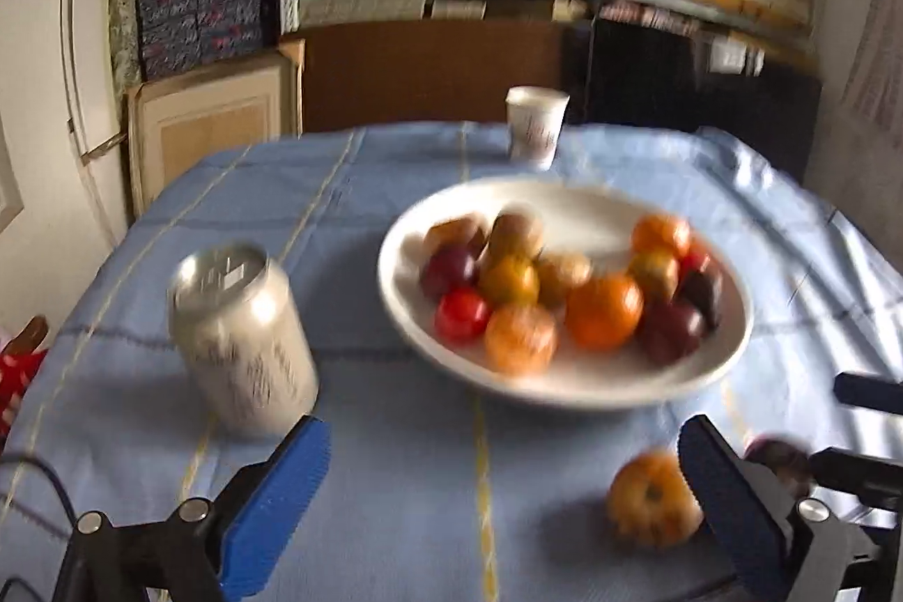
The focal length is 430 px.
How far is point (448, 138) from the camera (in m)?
0.563
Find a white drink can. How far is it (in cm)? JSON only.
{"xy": [236, 331], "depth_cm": 15.5}
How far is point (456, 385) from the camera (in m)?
0.242
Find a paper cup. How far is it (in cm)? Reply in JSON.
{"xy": [534, 111], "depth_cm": 45.2}
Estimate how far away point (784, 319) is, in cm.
30.9
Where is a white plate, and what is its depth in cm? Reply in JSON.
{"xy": [592, 221], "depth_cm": 37.7}
